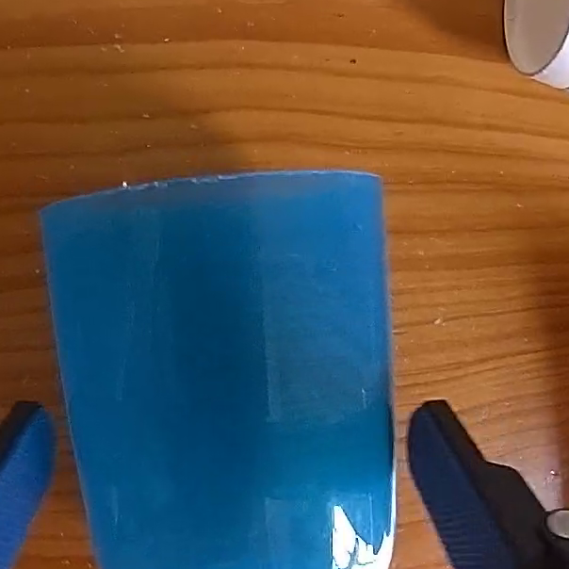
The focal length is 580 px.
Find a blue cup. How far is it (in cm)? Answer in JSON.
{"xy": [218, 310], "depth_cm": 9.2}
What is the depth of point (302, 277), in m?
0.10
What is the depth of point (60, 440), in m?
0.15
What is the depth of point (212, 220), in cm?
9.1
